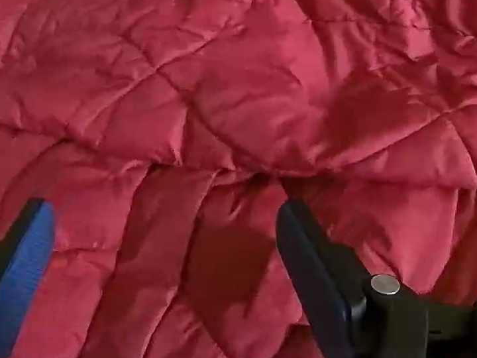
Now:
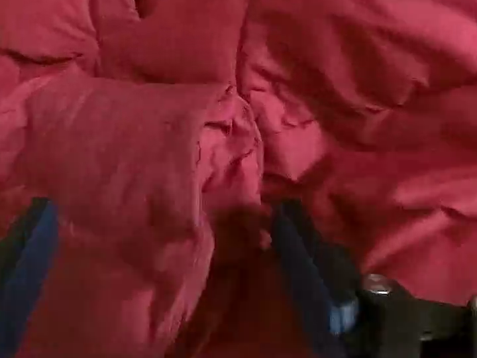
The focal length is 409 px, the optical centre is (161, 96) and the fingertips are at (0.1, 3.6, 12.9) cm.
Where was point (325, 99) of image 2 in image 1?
[439, 20]
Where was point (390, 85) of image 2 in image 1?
out of view
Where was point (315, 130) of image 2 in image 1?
[427, 35]
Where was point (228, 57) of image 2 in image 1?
out of view
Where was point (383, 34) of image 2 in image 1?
out of view
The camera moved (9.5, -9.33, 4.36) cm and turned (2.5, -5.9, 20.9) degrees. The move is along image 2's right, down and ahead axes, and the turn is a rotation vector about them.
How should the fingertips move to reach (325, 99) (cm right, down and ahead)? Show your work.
Same point in image 1: (439, 20)
Lens distortion: too large to triangulate
Depth ≈ 12.9 cm
Right of the camera ≈ 5.5 cm
Down from the camera ≈ 0.1 cm
From the fingertips = (right, down, depth) - fingertips = (5.5, 0.1, 12.9) - (0.1, 3.6, 12.9) = (5.4, -3.5, 0.0) cm
Would closing now pinch that exact spot? no
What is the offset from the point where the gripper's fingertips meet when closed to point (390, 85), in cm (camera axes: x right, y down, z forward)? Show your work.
Same point in image 1: out of view, so can't triangulate
Depth ≈ 11.4 cm
Right of the camera ≈ 7.2 cm
Down from the camera ≈ -0.3 cm
From the fingertips = (right, down, depth) - fingertips = (7.2, -0.3, 11.4) - (0.1, 3.6, 12.9) = (7.1, -3.9, -1.5) cm
Would closing now pinch that exact spot? no
